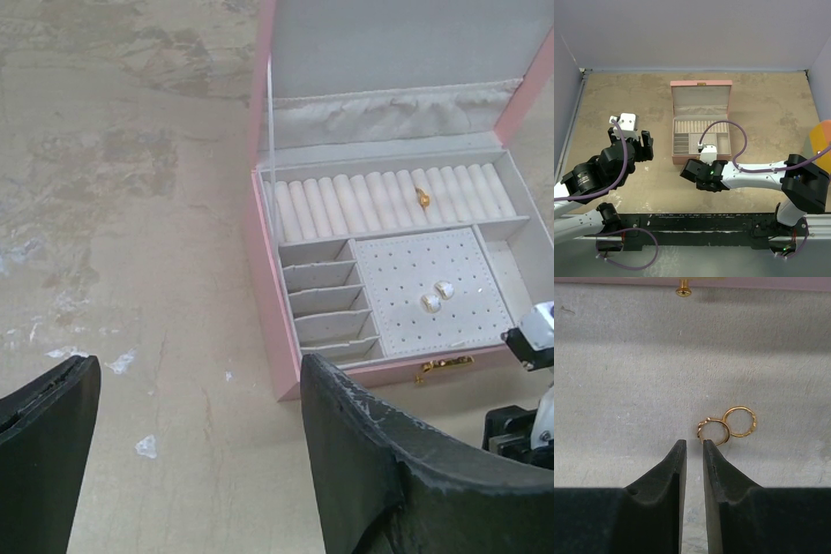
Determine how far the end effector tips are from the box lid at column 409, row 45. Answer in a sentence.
The Euclidean distance from the gripper fingertips to the box lid at column 409, row 45 is 0.313 metres.
